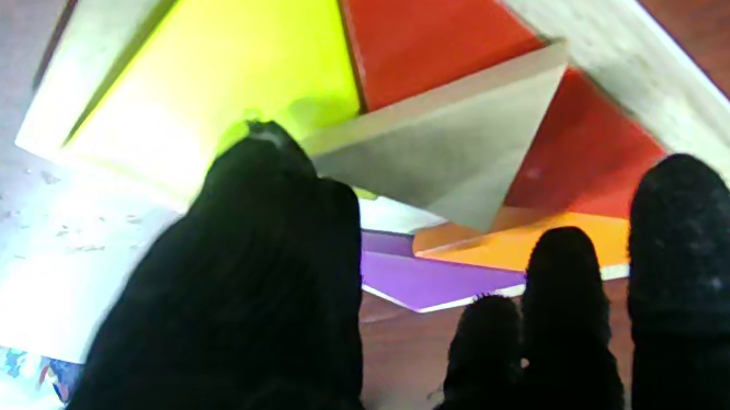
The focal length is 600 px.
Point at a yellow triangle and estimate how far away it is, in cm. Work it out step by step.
Position in the image: (241, 55)
Edge pixels: (177, 1), (335, 123)
Size in pixels = sqrt((335 - 177)^2 + (123 - 1)^2) = 200 px
Physical size: about 3.8 cm
Distance from the camera = focal length * physical size / size in pixels = 600 * 3.8 / 200 = 11.4 cm
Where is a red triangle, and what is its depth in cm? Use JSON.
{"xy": [432, 27], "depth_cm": 10.2}
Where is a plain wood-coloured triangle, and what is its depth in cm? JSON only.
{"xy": [432, 151], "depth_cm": 12.1}
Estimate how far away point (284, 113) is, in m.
0.13
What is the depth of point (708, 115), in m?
0.12
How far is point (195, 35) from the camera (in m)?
0.11
